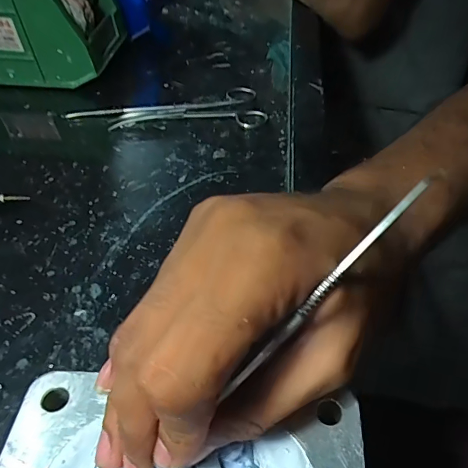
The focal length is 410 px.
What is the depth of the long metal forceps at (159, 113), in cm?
37.6
